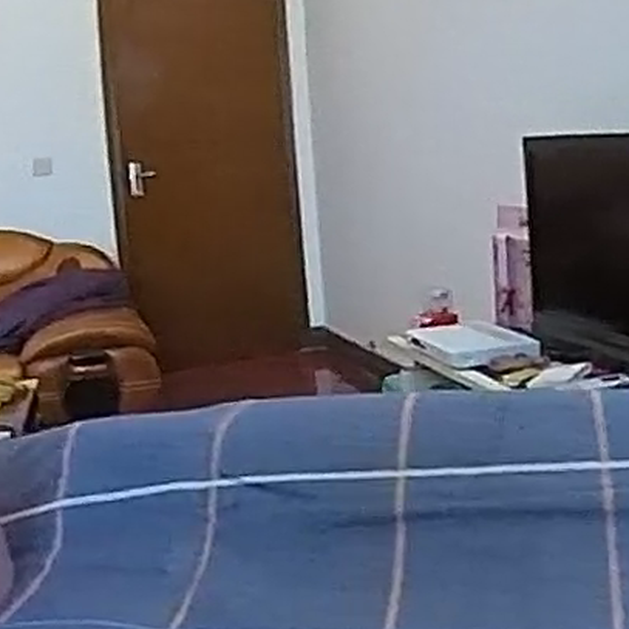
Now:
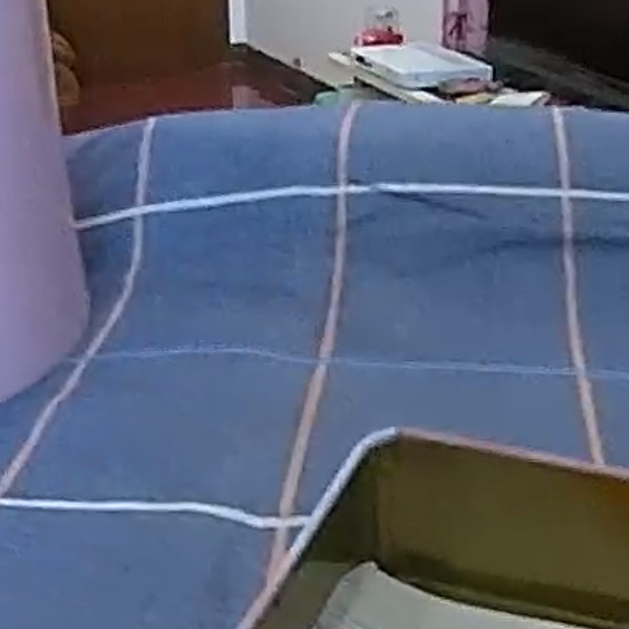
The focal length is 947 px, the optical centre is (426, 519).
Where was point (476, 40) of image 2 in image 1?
[525, 316]
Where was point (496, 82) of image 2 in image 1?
[543, 357]
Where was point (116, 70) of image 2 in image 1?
[201, 355]
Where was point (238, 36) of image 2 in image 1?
[318, 320]
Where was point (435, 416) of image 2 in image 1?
out of view
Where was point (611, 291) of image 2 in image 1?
[435, 559]
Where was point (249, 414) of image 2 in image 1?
out of view
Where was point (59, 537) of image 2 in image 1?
out of view
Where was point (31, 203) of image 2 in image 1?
out of view
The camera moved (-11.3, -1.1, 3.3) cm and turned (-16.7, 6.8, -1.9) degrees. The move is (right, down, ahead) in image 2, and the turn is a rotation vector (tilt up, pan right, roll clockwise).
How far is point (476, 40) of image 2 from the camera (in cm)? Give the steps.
Match in image 1: (525, 316)
Lens distortion: too large to triangulate
Depth: about 211.1 cm
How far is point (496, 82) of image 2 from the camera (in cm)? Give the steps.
Match in image 1: (543, 357)
Lens distortion: too large to triangulate
Depth: about 192.1 cm
